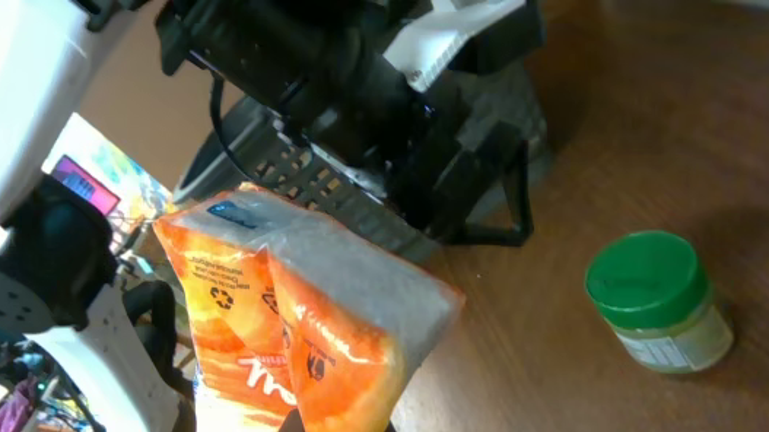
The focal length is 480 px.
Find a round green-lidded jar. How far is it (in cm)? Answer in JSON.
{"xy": [650, 289], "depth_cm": 29.4}
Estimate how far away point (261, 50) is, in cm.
20.2
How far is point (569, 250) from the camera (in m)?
0.47
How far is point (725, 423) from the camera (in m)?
0.29
